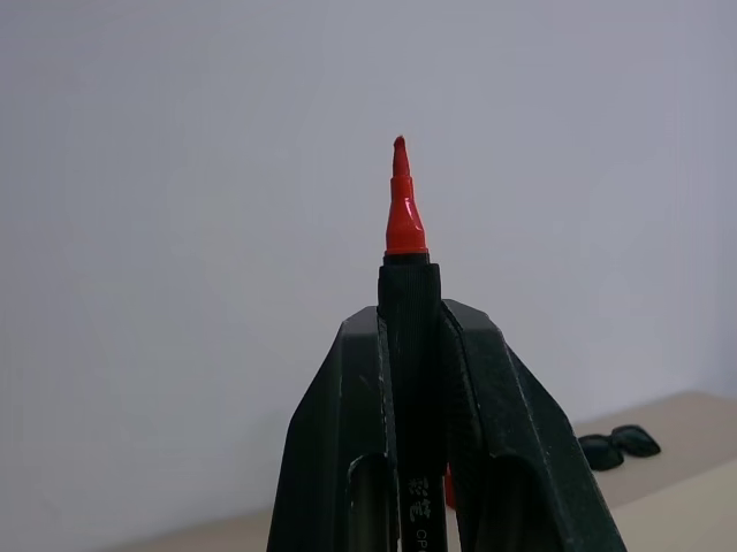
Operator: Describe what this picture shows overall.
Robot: A dark gripper holds an uncapped marker upright, with its red tip pointing up. Behind it is a plain pale wall, and a pair of dark sunglasses rests on a beige surface to the right.
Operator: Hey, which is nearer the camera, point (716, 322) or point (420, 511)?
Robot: point (420, 511)
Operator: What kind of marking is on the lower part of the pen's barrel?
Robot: Pale printed lettering
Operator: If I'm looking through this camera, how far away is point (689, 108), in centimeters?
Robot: 81.8 centimetres
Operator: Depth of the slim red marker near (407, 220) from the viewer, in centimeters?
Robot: 9.4 centimetres
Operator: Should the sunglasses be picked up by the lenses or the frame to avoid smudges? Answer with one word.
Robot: Frame
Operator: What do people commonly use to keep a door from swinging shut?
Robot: A doorstop
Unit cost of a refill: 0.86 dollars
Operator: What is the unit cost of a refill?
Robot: A refill costs 0.86 dollars.
